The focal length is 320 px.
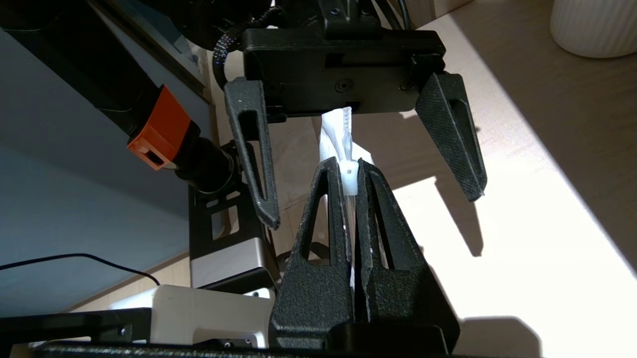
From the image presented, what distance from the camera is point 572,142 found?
0.272 m

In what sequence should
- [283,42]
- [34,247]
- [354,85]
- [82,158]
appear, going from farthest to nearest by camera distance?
1. [34,247]
2. [82,158]
3. [354,85]
4. [283,42]

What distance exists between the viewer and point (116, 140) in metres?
1.024

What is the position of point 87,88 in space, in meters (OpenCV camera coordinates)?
(-0.282, -0.112, 0.389)

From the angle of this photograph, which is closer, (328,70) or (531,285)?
(328,70)

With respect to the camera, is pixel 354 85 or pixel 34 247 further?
pixel 34 247

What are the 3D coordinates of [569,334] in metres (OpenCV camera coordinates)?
(0.175, 0.107, 0.218)

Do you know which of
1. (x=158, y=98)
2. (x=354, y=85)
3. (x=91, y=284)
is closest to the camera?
(x=354, y=85)

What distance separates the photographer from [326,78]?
170 millimetres

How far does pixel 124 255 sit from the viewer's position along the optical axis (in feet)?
4.579

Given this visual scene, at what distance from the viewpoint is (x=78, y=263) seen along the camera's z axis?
4.335 ft

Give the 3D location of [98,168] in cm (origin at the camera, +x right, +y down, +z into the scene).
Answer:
(-67.8, -3.6, 98.4)

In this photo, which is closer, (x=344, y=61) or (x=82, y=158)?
(x=344, y=61)

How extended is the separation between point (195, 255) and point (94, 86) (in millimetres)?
325

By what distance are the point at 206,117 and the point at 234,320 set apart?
163.5 cm

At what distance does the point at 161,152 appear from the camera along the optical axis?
0.501 metres

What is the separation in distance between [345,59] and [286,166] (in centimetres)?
135.2

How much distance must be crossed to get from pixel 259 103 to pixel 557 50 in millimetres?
325

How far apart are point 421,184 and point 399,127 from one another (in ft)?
0.247

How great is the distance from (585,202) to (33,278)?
70.76 inches

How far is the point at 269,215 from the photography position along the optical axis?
0.431 feet

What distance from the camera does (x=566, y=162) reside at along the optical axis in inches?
10.55

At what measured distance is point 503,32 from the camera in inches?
13.70
